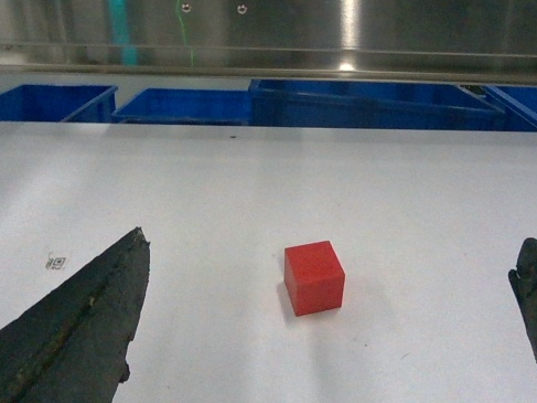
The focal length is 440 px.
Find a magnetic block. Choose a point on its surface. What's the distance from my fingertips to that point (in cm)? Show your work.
Where the fingertips would meet: pixel (332, 249), depth ≈ 10.1 cm
Magnetic block: pixel (315, 278), depth ≈ 30.1 cm
Forward = object depth − fingertip depth = 30.1 − 10.1 = 20.0 cm
Right of the fingertips ≈ 0.7 cm
Down from the fingertips ≈ 6.5 cm
Distance = √(forward² + right² + down²) = √(20.0² + 0.7² + 6.5²) = 21.0 cm
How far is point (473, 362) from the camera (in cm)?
28.5
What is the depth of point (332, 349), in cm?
29.1
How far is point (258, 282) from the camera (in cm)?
34.0
